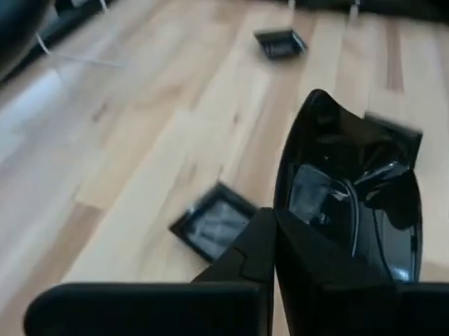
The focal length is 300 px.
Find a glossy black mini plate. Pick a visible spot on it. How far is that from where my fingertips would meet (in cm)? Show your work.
Where the fingertips would meet: pixel (275, 224), depth ≈ 11.0 cm
Glossy black mini plate: pixel (210, 224), depth ≈ 25.2 cm
Forward = object depth - fingertip depth = 25.2 - 11.0 = 14.2 cm
Right of the fingertips ≈ -4.0 cm
Down from the fingertips ≈ 2.5 cm
Distance = sqrt(forward^2 + right^2 + down^2) = sqrt(14.2^2 + (-4.0)^2 + 2.5^2) = 15.0 cm
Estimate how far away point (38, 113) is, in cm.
35.0
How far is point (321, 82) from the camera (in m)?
0.39
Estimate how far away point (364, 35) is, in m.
0.47
